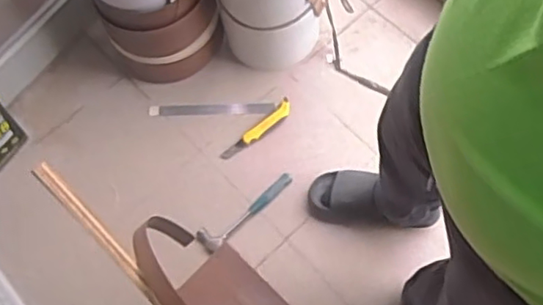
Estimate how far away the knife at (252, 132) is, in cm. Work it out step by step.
Edge pixels: (223, 159), (290, 104)
Real size parallel to the image plane ≈ 21.1 cm
Size in pixels = √((290 − 223)² + (159 − 104)²) = 87 px
Focal length ≈ 590 px
Depth = focal length × real size / size in pixels = 590 × 21.1 / 87 = 143.1 cm
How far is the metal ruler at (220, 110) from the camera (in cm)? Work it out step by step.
Edge pixels: (149, 111), (275, 108)
Real size parallel to the image plane ≈ 31.9 cm
Size in pixels = √((275 − 149)² + (111 − 108)²) = 126 px
Depth = focal length × real size / size in pixels = 590 × 31.9 / 126 = 149.4 cm
